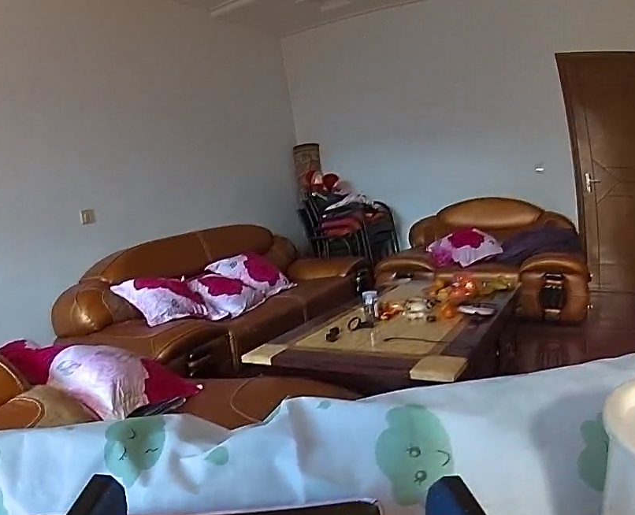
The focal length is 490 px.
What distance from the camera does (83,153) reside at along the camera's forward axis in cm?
271.8

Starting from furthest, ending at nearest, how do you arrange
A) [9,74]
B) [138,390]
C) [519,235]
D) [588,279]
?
[519,235], [588,279], [9,74], [138,390]

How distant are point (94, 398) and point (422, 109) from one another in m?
3.87

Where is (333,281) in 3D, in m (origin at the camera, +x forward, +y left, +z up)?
(3.374, -0.112, -0.166)

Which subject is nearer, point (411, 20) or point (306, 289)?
point (306, 289)

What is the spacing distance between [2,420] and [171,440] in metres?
0.93

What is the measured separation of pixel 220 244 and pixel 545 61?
3.20m

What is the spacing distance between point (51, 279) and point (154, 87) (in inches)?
64.09

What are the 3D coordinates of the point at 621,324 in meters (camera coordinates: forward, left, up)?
(2.968, -2.193, -0.368)

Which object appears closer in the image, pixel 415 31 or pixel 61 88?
pixel 61 88

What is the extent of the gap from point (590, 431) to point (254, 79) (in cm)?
452.7

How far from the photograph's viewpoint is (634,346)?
2.56 metres

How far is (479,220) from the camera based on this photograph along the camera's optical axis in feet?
12.36

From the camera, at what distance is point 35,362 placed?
1.29 metres

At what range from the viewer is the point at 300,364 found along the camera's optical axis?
5.089ft

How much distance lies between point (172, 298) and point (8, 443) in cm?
218.0

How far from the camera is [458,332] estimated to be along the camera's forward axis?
5.459ft

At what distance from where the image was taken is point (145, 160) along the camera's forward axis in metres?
3.16

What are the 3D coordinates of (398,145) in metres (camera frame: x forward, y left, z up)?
(4.381, -0.749, 1.055)

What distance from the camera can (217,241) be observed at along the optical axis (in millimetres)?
3367

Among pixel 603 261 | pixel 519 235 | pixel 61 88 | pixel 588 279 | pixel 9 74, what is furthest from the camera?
pixel 603 261

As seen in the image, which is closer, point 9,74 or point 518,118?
point 9,74

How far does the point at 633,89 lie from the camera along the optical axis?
133.72 inches
